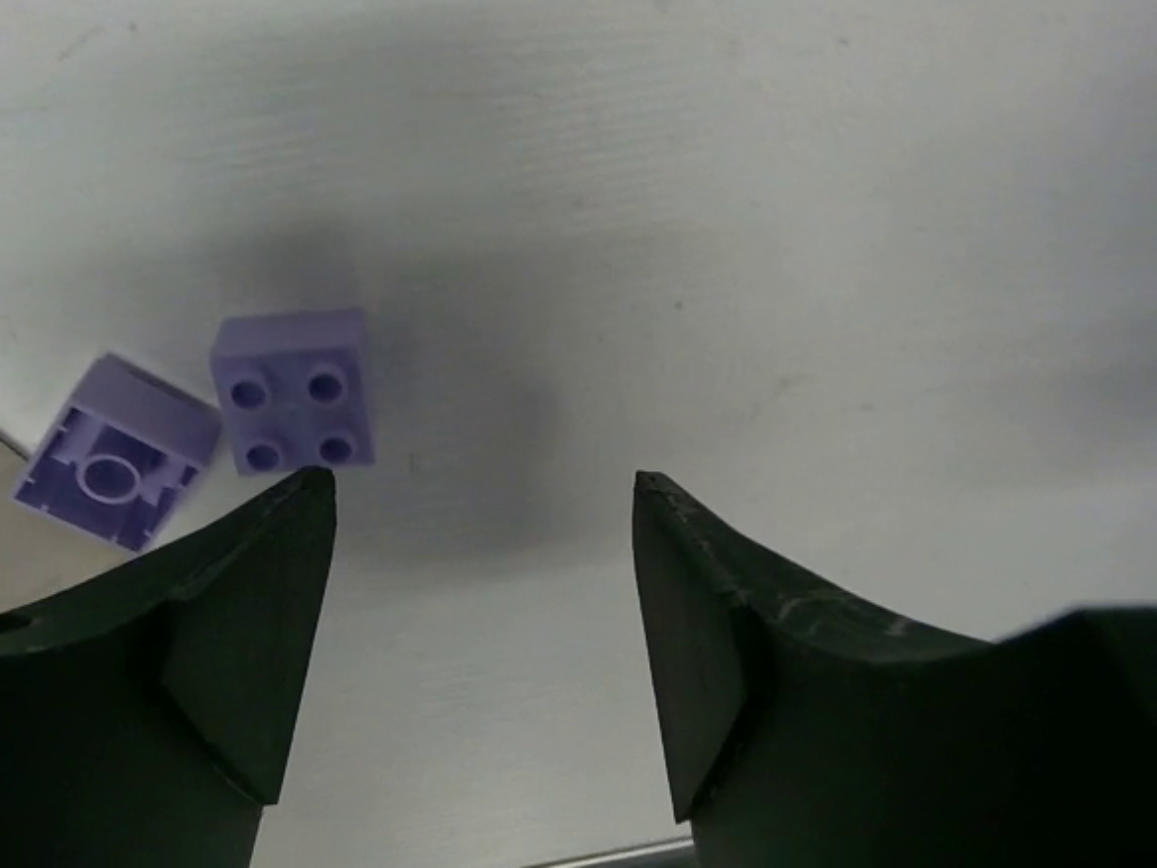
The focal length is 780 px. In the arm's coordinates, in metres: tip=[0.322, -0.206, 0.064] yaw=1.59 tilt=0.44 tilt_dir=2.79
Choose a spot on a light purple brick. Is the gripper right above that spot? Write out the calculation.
Light purple brick: at (288, 371)
Going straight down, the gripper lands at: (454, 375)
Error right in the image: about -0.037 m
Error up in the image: about 0.013 m
Image right, in the arm's axes = (cos(yaw), sin(yaw)) = (cos(1.59), sin(1.59)) = (-0.019, 1.000)
Image up, in the arm's axes = (-sin(yaw), cos(yaw)) = (-1.000, -0.019)
Move = error right * image right + error up * image up = -0.037 * (-0.019, 1.000) + 0.013 * (-1.000, -0.019) = (-0.012, -0.037) m
New position = tip + move = (0.322, -0.206) + (-0.012, -0.037) = (0.310, -0.243) m
Length of the move = sqrt((-0.012)^2 + (-0.037)^2) = 0.039 m
Lined up (within 0.02 m)? 0.039 >= 0.02, so no
